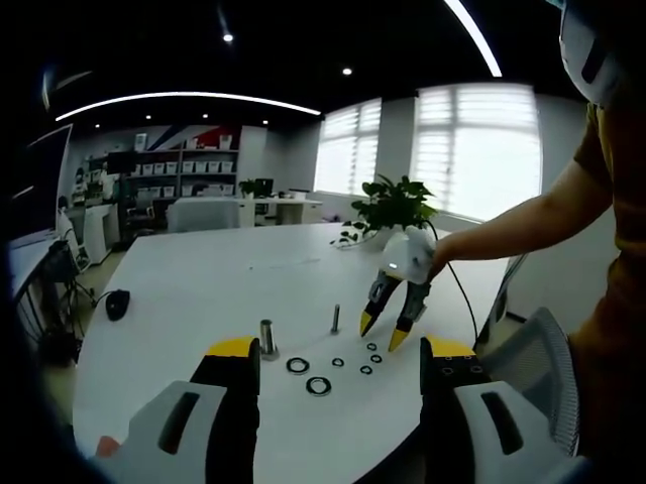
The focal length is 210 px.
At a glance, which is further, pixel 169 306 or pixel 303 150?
pixel 303 150

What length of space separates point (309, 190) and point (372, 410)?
15.312 ft

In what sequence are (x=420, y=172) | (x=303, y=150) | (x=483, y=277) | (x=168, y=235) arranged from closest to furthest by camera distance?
(x=483, y=277) → (x=168, y=235) → (x=420, y=172) → (x=303, y=150)

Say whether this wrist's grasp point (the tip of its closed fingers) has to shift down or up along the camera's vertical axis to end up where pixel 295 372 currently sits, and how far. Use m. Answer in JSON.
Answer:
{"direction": "down", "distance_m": 0.128}

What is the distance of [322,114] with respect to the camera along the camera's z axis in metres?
4.128

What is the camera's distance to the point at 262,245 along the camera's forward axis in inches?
34.92

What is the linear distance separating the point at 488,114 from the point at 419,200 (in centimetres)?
209.6

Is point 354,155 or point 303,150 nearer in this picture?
point 354,155

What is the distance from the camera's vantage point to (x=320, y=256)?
2.694ft

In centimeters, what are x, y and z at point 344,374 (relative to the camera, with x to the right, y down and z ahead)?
(1.8, 19.3, 28.2)

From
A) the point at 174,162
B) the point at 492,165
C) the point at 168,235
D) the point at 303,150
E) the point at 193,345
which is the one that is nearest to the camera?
the point at 193,345

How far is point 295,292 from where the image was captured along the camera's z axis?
0.521 m

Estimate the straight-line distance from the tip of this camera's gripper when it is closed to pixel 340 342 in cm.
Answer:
26.7

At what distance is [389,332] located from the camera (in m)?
0.397

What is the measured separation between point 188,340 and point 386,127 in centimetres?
344.4

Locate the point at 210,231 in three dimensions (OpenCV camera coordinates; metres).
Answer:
(-0.657, -0.086, 1.017)

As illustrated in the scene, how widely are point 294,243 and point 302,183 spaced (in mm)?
4157

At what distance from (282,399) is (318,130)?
4.923 meters

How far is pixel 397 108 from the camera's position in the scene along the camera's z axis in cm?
264.2

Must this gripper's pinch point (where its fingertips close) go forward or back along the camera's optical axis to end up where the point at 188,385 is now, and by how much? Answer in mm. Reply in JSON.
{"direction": "back", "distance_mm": 63}

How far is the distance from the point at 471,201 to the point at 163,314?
8.916 ft

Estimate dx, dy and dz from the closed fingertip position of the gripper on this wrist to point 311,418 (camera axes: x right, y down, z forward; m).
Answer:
(-0.030, 0.153, 0.085)

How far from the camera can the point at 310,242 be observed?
1016 mm

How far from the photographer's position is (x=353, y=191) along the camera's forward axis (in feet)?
11.987

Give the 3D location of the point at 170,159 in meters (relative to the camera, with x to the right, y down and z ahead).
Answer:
(-3.571, -1.926, 3.402)

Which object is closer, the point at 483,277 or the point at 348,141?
the point at 483,277

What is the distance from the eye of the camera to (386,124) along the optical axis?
9.343 ft
